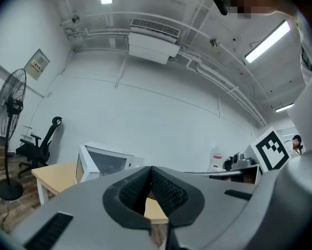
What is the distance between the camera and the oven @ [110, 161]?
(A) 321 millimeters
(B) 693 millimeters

B

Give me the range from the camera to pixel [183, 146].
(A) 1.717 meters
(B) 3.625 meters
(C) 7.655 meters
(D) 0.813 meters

A

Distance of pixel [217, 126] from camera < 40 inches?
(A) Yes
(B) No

B

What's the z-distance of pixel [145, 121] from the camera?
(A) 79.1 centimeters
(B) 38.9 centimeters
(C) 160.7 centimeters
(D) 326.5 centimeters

C

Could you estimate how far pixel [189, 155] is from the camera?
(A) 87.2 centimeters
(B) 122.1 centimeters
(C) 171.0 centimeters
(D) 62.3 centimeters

C

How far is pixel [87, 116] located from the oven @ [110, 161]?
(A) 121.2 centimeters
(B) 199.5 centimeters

A

